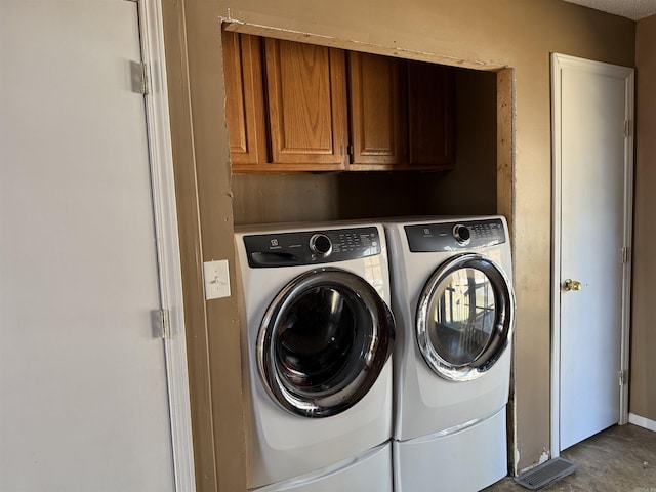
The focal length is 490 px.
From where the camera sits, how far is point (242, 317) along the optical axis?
5.36ft

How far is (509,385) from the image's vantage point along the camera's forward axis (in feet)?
7.99

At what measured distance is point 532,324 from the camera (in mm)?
2492

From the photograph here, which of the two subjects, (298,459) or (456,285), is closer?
(298,459)

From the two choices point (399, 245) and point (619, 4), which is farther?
point (619, 4)

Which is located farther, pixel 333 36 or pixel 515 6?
pixel 515 6

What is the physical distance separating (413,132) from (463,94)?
1.21 feet

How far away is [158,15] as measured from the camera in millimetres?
1448

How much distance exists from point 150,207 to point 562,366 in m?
2.27

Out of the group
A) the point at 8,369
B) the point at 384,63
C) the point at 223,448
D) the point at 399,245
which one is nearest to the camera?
the point at 8,369

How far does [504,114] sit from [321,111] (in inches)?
35.1

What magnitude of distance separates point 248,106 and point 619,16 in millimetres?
2159

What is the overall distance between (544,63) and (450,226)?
3.42ft

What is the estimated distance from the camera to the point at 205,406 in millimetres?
1607

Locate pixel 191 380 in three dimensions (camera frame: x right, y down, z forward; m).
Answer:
(-0.44, 0.44, 1.58)

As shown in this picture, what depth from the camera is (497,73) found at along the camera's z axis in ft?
7.76

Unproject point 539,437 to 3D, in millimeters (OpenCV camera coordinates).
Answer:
(1115, 1007, 2566)

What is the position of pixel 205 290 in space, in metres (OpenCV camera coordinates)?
(-0.40, 0.14, 1.58)

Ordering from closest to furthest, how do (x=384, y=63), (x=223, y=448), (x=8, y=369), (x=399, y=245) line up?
(x=8, y=369)
(x=223, y=448)
(x=399, y=245)
(x=384, y=63)

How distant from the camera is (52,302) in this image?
137 centimetres

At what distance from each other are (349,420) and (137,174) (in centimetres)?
116

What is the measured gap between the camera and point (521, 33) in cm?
231

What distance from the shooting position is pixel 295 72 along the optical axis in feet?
7.07
